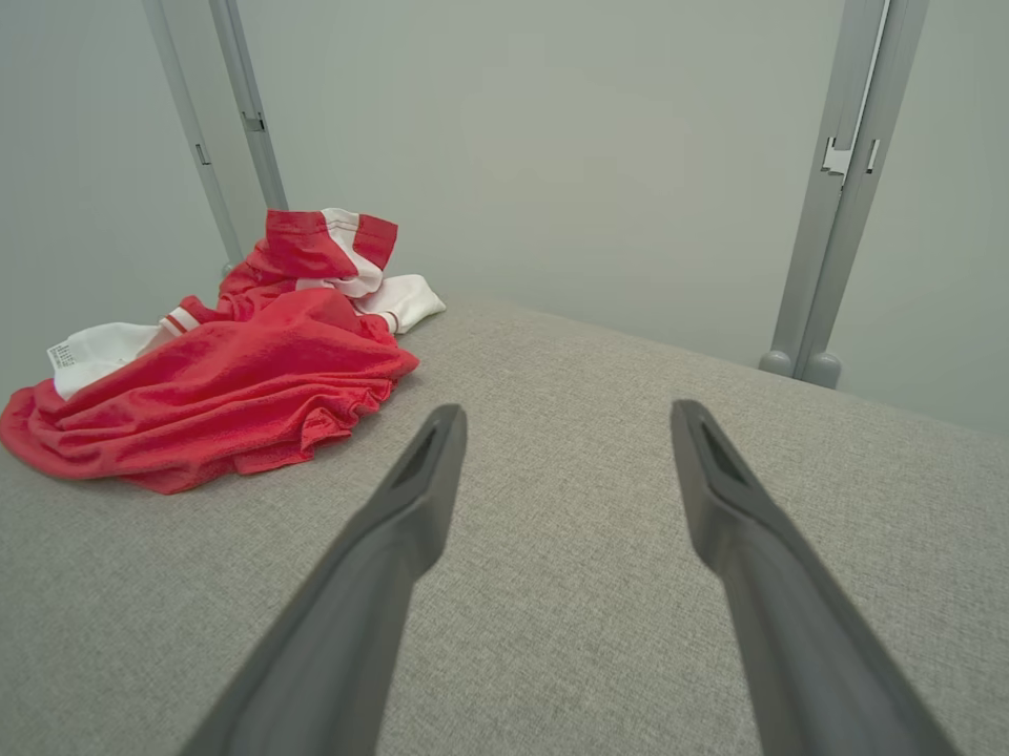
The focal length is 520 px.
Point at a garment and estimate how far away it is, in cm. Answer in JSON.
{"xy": [223, 389], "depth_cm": 31.0}
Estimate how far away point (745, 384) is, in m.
0.371
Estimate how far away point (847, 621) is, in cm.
6.3
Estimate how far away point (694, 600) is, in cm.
21.8
